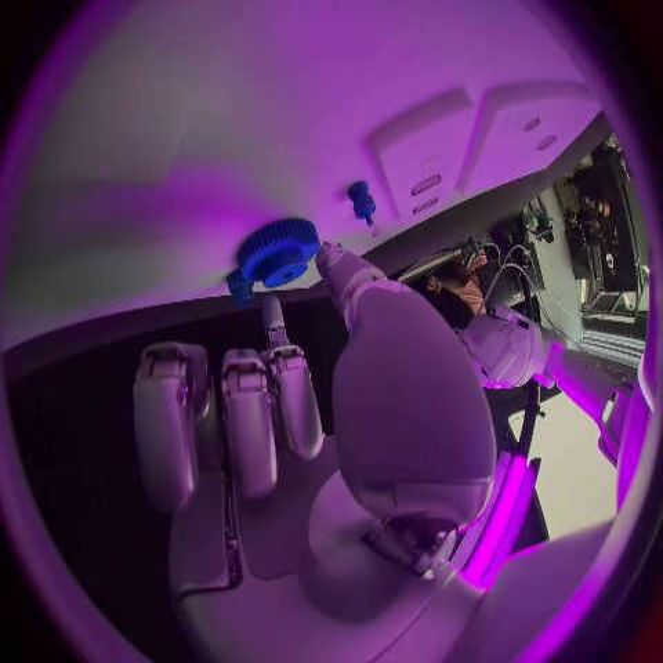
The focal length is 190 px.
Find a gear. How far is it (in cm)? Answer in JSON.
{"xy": [279, 250], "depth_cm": 11.2}
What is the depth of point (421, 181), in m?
0.098
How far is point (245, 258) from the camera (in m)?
0.109
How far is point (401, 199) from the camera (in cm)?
11.6
